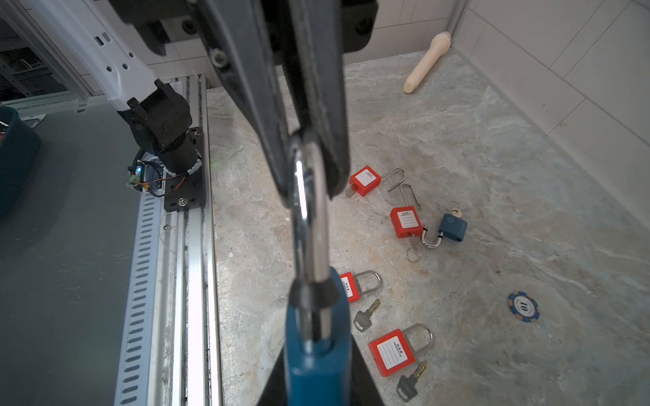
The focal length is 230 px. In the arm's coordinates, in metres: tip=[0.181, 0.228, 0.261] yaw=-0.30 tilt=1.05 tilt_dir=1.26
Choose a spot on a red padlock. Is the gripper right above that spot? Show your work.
Red padlock: at (393, 356)
Spot straight below the gripper: (308, 369)
Gap right in the picture: about 0.108 m
Gap up in the picture: about 0.012 m
Picture right, in the arm's axes = (cos(yaw), sin(yaw)) = (cos(-0.30), sin(-0.30)) = (0.955, -0.296)
Picture up, in the arm's axes = (-sin(yaw), cos(yaw)) = (0.296, 0.955)
Move = gap right * picture right + gap up * picture up = 0.108 * (0.955, -0.296) + 0.012 * (0.296, 0.955) = (0.107, -0.021) m
Goal = tip + move = (0.181, 0.228) + (0.107, -0.021) = (0.288, 0.207) m
Distance to move = sqrt(0.107^2 + (-0.021)^2) = 0.109 m
Lined up (within 0.02 m)? 0.109 >= 0.02, so no
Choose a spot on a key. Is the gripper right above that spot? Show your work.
Key: at (362, 323)
Spot straight below the gripper: (308, 369)
Gap right in the picture: about 0.076 m
Gap up in the picture: about 0.051 m
Picture right, in the arm's axes = (cos(yaw), sin(yaw)) = (cos(-0.30), sin(-0.30)) = (0.955, -0.296)
Picture up, in the arm's axes = (-sin(yaw), cos(yaw)) = (0.296, 0.955)
Move = gap right * picture right + gap up * picture up = 0.076 * (0.955, -0.296) + 0.051 * (0.296, 0.955) = (0.088, 0.026) m
Goal = tip + move = (0.181, 0.228) + (0.088, 0.026) = (0.269, 0.254) m
Distance to move = sqrt(0.088^2 + 0.026^2) = 0.092 m
Lined up (within 0.02 m)? 0.092 >= 0.02, so no
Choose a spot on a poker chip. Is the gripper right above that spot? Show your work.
Poker chip: at (522, 305)
Spot straight below the gripper: (308, 369)
Gap right in the picture: about 0.313 m
Gap up in the picture: about 0.070 m
Picture right, in the arm's axes = (cos(yaw), sin(yaw)) = (cos(-0.30), sin(-0.30)) = (0.955, -0.296)
Picture up, in the arm's axes = (-sin(yaw), cos(yaw)) = (0.296, 0.955)
Move = gap right * picture right + gap up * picture up = 0.313 * (0.955, -0.296) + 0.070 * (0.296, 0.955) = (0.320, -0.026) m
Goal = tip + move = (0.181, 0.228) + (0.320, -0.026) = (0.501, 0.202) m
Distance to move = sqrt(0.320^2 + (-0.026)^2) = 0.321 m
Lined up (within 0.02 m)? 0.321 >= 0.02, so no
